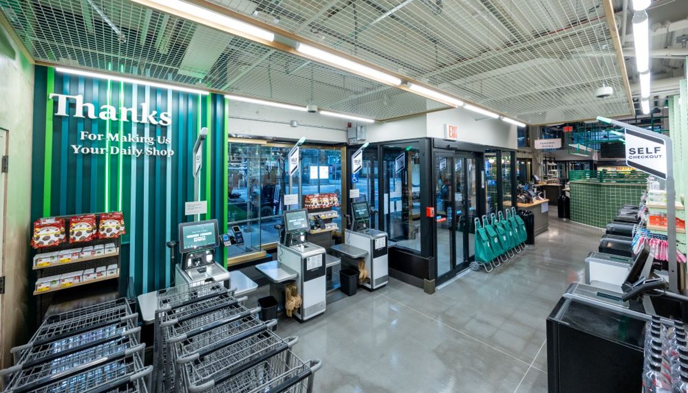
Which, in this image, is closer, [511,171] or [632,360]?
[632,360]

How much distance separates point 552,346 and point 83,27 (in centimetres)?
419

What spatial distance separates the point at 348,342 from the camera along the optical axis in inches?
133

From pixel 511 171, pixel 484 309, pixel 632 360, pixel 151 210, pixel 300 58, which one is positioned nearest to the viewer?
pixel 632 360

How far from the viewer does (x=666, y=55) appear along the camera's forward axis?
4.21 m

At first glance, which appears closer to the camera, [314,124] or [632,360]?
[632,360]

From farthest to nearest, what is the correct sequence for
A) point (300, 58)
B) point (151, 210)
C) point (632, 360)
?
point (151, 210) → point (300, 58) → point (632, 360)

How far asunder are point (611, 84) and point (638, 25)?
105 inches

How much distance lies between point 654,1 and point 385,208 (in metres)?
4.79

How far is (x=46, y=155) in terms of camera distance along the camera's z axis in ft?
9.39

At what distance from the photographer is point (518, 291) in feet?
15.7

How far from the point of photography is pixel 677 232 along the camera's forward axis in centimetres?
282

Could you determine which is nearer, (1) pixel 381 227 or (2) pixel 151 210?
(2) pixel 151 210

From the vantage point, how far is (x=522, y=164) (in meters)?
12.8

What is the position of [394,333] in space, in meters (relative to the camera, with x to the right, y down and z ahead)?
(0.65, 1.75, 3.55)

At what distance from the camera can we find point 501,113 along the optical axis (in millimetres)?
5590

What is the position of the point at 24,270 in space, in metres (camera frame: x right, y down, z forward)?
(-3.01, 0.70, 2.61)

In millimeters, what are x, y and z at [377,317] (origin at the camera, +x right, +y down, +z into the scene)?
(473, 1723, 3951)

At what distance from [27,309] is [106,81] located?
2494 mm

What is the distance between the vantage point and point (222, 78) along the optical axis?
3377 millimetres

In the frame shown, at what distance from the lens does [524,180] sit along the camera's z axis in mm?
13156

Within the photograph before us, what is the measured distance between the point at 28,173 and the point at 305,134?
4.10 m

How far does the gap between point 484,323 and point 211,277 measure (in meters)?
3.54
